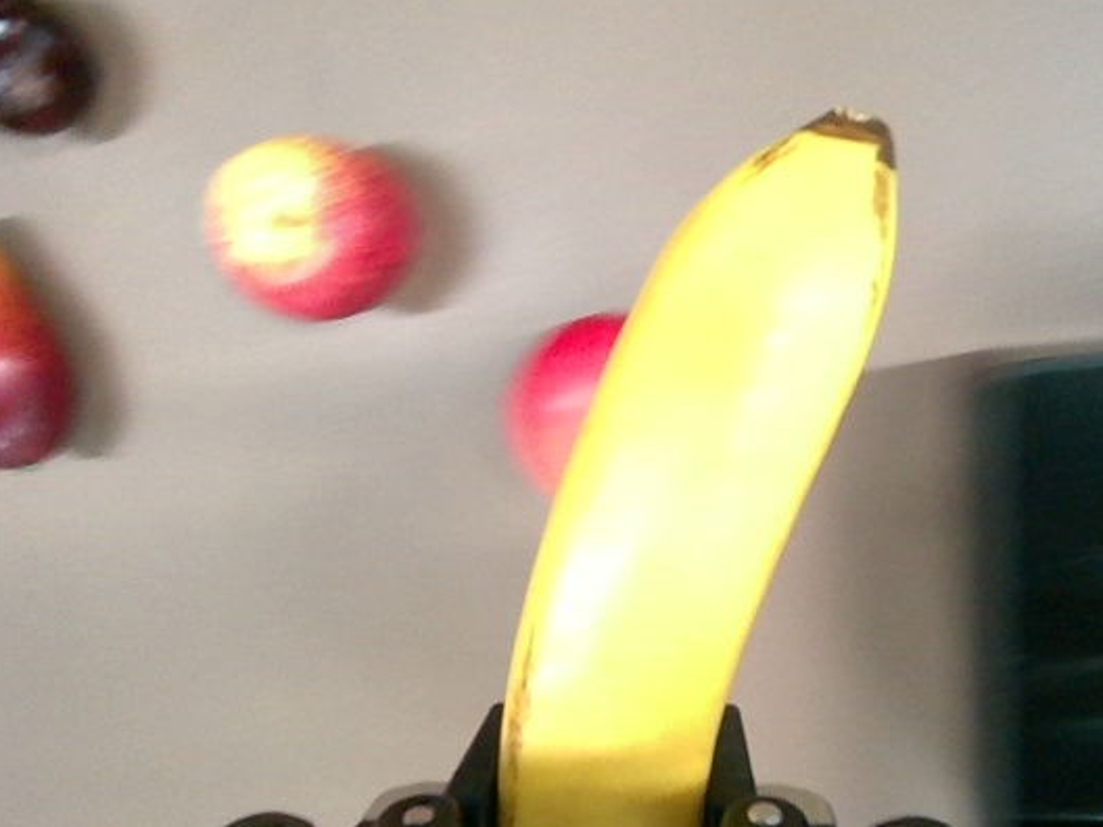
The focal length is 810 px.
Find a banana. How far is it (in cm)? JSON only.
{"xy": [736, 362], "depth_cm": 11.2}
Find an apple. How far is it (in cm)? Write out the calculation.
Position in the image: (310, 216)
Edges: (312, 136), (312, 320)
Size in the image = 320 - 136 = 184 px
Actual size: about 6.9 cm
Distance = focal length * actual size / size in the image = 810 * 6.9 / 184 = 30.4 cm
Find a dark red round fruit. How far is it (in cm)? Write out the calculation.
Position in the image: (40, 69)
Edges: (41, 5), (41, 134)
Size in the image = 134 - 5 = 129 px
Actual size: about 5.2 cm
Distance = focal length * actual size / size in the image = 810 * 5.2 / 129 = 32.7 cm
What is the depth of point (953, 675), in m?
0.371
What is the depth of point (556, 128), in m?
0.340
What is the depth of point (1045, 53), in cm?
29.9
